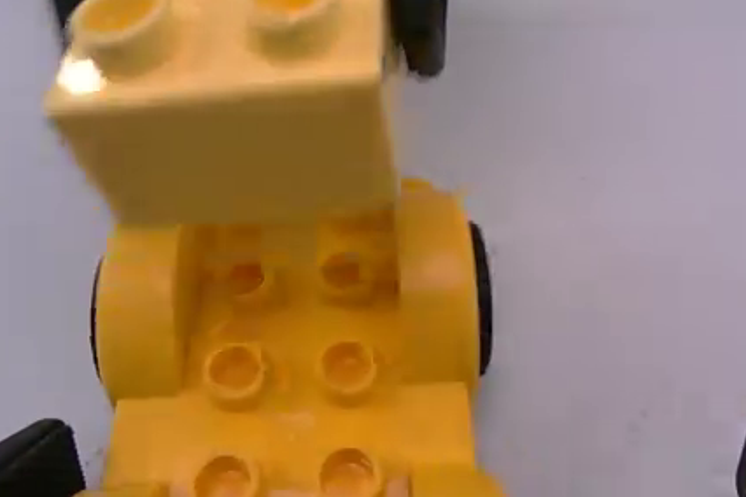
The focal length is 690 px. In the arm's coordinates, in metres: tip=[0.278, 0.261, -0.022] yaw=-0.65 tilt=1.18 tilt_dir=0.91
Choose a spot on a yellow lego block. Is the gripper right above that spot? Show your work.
Yellow lego block: pixel (216, 95)
Spot straight below the gripper: (408, 455)
Offset right in the image ≈ -0.018 m
Offset up in the image ≈ 0.011 m
Image right, in the arm's axes = (cos(yaw), sin(yaw)) = (cos(-0.65), sin(-0.65)) = (0.796, -0.605)
Image up, in the arm's axes = (-sin(yaw), cos(yaw)) = (0.605, 0.796)
Move = offset right · image right + offset up · image up = -0.018 · (0.796, -0.605) + 0.011 · (0.605, 0.796) = (-0.008, 0.020) m
Goal = tip + move = (0.278, 0.261) + (-0.008, 0.020) = (0.270, 0.281) m
Length of the move = √((-0.008)² + 0.020²) = 0.022 m
Lined up (within 0.02 m)? 0.022 ≥ 0.02, so no
